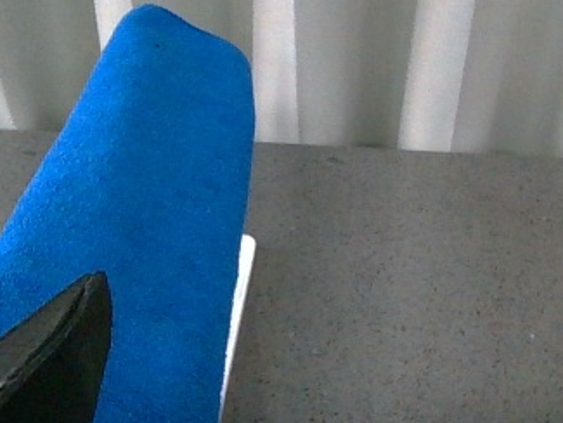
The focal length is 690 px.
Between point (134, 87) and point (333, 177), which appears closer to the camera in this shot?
point (134, 87)

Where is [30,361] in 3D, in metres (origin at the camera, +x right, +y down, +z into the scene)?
(-0.029, 0.017, 0.082)

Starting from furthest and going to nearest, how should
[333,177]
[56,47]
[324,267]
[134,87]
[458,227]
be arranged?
[56,47], [333,177], [458,227], [324,267], [134,87]

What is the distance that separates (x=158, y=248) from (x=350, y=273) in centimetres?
25.2

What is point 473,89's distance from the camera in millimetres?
644

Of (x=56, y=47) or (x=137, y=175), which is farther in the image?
(x=56, y=47)

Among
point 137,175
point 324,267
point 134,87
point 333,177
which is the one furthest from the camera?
point 333,177

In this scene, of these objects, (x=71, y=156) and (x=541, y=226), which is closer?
(x=71, y=156)

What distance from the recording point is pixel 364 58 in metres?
0.658

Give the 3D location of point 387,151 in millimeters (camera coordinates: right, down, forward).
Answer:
(106, -60, 685)

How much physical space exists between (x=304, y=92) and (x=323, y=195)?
10.2 centimetres

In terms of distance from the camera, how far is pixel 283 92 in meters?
0.657

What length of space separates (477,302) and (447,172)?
182 millimetres

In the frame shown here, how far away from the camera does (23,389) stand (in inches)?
3.13

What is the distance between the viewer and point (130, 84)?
385mm

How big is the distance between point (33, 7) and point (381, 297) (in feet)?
1.418

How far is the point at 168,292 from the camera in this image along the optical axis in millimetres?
293

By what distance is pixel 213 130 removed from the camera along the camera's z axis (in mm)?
384

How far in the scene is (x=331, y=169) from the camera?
65.8 centimetres

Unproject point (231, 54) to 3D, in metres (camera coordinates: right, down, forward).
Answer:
(-0.032, -0.102, 0.445)

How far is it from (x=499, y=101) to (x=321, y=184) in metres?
0.202

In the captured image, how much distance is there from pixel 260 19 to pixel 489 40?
211mm

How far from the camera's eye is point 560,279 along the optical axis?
525mm
